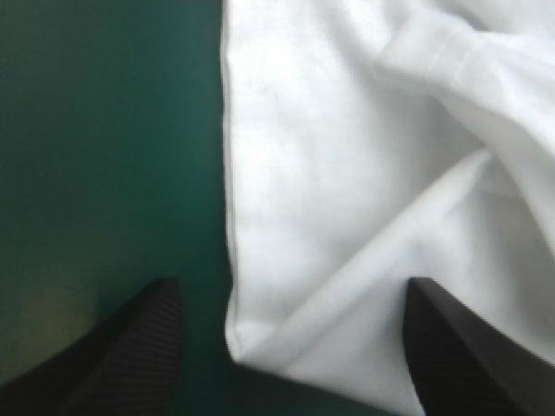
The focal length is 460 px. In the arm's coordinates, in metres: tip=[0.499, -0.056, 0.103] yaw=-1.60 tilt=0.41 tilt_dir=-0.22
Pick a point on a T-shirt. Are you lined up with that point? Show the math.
T-shirt: pixel (370, 176)
Spot straight below the gripper: (298, 309)
Offset right in the picture ≈ 0.022 m
Offset up in the picture ≈ 0.036 m
Picture right, in the arm's axes = (cos(yaw), sin(yaw)) = (cos(-1.60), sin(-1.60)) = (-0.029, -1.000)
Picture up, in the arm's axes = (-sin(yaw), cos(yaw)) = (1.000, -0.029)
Move = offset right × picture right + offset up × picture up = 0.022 × (-0.029, -1.000) + 0.036 × (1.000, -0.029) = (0.035, -0.023) m
Target = tip + move = (0.499, -0.056) + (0.035, -0.023) = (0.534, -0.079) m
Length of the move = √(0.035² + (-0.023)²) = 0.042 m
Lined up (within 0.02 m)? 0.042 ≥ 0.02, so no
